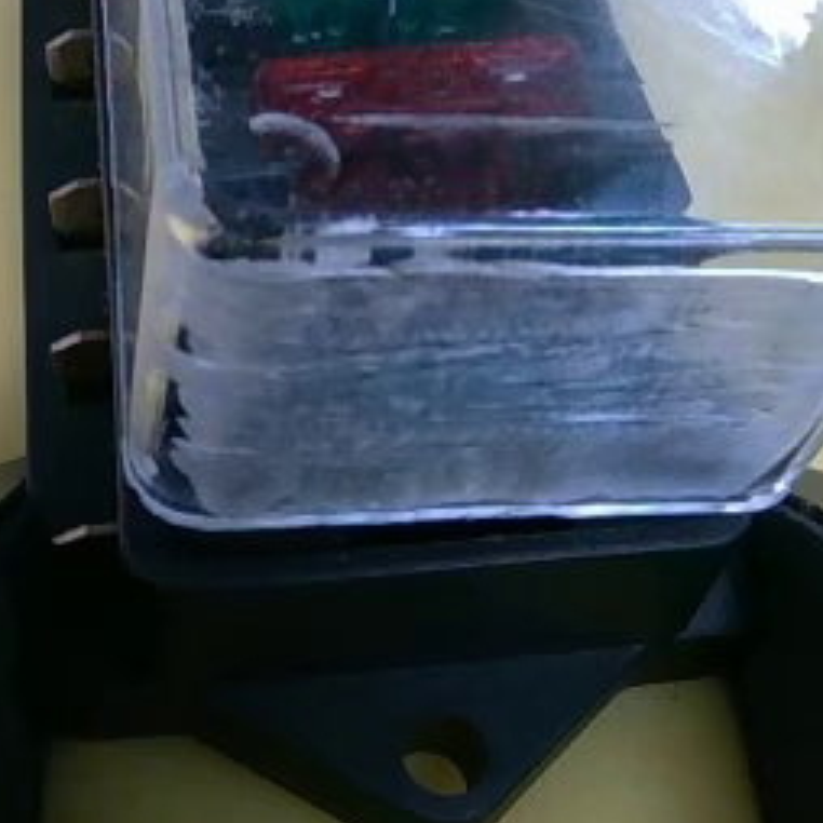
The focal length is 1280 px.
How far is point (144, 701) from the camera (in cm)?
8.2
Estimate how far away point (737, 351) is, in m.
0.07
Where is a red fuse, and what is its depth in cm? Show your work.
Location: (442, 127)
Edges: (264, 143), (597, 119)
Span in pixels = √((597 − 264)² + (143 − 119)²) = 334 px
Physical span ≈ 1.8 cm
Depth = focal length × physical span ÷ span in pixels = 1280 × 1.8 ÷ 334 = 6.9 cm
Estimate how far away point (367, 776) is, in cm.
7.9
